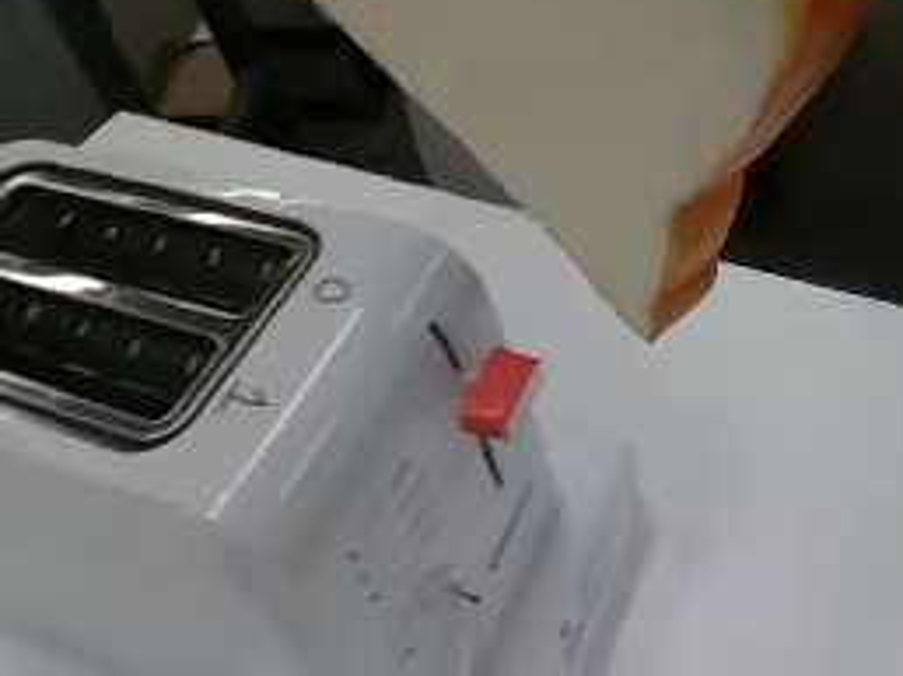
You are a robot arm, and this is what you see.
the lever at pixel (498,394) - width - 0.020 metres
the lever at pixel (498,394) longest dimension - 0.036 metres
